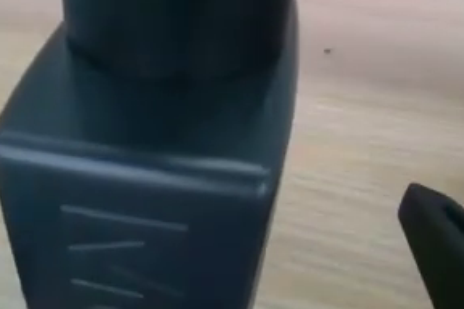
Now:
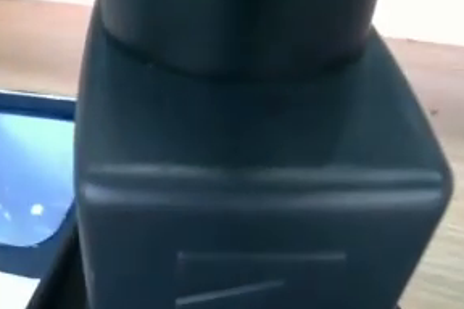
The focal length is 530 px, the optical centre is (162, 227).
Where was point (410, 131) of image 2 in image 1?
on the gripper
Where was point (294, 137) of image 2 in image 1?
on the gripper
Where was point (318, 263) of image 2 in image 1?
on the gripper
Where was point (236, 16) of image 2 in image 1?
on the gripper
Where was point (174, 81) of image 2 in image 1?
on the gripper
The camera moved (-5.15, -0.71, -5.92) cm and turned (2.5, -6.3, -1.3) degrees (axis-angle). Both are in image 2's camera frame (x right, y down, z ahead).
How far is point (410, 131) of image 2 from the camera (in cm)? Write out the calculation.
In image 1: it moves with the camera, so can't triangulate
Depth ~ 5.6 cm
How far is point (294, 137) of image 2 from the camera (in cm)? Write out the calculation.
In image 1: it moves with the camera, so can't triangulate
Depth ~ 5.5 cm
